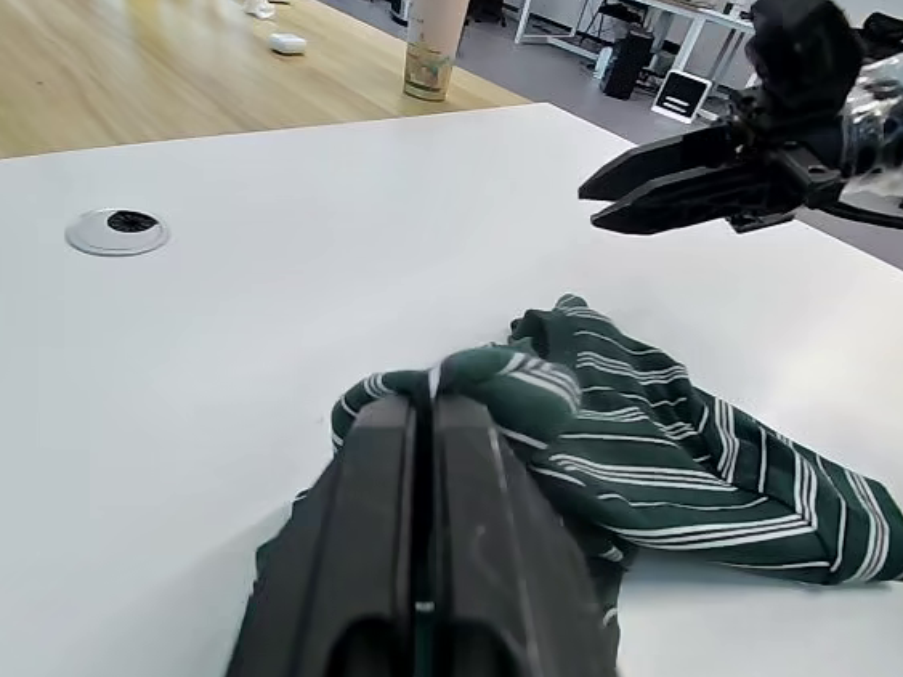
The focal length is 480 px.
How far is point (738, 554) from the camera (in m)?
0.224
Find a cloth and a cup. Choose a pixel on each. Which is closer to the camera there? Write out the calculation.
Cloth: pixel (639, 451), depth ~ 25.1 cm
Cup: pixel (437, 15), depth ~ 62.0 cm
Comparison: 25.1 < 62.0
Closer: cloth
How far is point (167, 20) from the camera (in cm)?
68.7
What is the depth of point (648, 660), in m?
0.195
